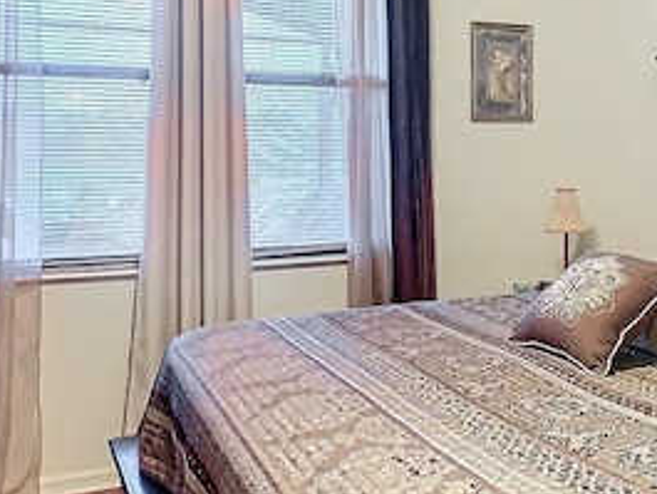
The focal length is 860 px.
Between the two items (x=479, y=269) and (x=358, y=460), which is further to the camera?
(x=479, y=269)

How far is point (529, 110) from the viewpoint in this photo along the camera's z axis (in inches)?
160

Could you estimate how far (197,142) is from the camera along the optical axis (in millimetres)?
3433

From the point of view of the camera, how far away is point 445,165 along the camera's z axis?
3.94 meters

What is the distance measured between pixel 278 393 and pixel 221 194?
163 cm

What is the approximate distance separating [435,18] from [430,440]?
8.80 ft

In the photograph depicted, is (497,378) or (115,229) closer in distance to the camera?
(497,378)

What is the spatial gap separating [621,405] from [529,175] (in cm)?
249

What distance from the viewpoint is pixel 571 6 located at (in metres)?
4.07

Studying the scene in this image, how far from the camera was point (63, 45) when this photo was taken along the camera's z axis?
11.2 ft

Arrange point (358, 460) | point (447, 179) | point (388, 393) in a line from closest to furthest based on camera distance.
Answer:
point (358, 460)
point (388, 393)
point (447, 179)

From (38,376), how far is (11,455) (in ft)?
0.92

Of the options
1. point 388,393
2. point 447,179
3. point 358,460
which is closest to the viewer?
point 358,460

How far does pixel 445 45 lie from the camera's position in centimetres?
388

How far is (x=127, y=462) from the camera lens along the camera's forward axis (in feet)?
8.48

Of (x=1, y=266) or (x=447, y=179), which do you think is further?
(x=447, y=179)

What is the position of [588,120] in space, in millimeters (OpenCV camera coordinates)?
(1293, -626, 4086)

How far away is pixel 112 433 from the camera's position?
359cm

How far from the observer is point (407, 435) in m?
1.61

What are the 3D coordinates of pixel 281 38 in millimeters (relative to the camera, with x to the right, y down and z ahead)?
(-191, -887, 3656)

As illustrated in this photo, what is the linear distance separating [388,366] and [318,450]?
56cm

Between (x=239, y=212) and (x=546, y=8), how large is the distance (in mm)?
1816

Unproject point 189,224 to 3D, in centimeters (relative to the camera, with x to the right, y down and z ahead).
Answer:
(-51, -10, 346)
